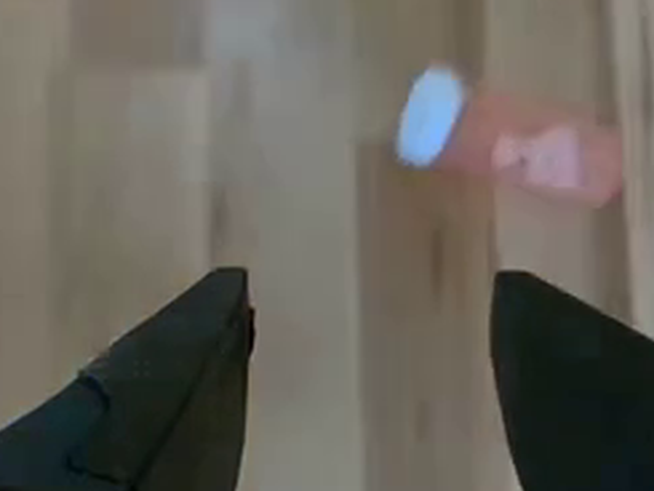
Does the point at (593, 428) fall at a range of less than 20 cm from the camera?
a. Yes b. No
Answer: a
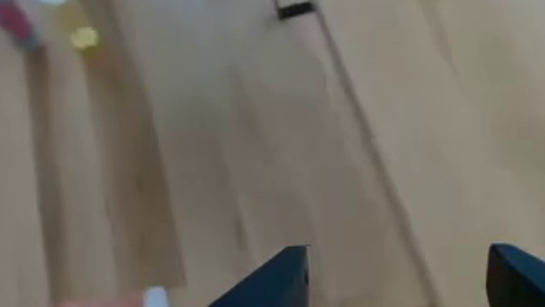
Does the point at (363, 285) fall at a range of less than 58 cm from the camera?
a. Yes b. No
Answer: a
